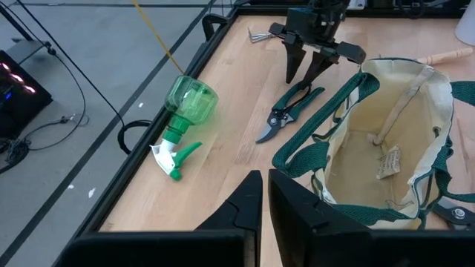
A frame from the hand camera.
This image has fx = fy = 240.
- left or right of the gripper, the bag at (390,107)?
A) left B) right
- B
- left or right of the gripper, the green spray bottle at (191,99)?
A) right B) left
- B
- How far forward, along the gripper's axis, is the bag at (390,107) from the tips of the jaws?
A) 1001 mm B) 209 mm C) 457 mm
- B
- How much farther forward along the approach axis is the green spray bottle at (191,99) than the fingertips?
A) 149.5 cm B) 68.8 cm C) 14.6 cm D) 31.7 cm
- D
